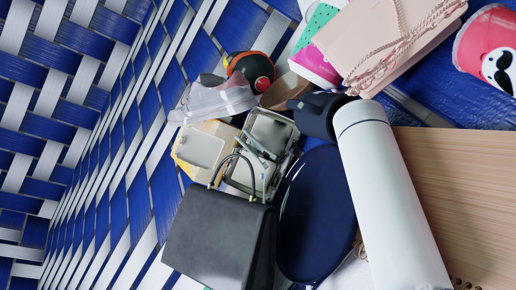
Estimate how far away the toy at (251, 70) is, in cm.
74.9
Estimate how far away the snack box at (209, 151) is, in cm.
87.5
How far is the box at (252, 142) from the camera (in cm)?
66.6
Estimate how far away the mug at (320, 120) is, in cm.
53.3
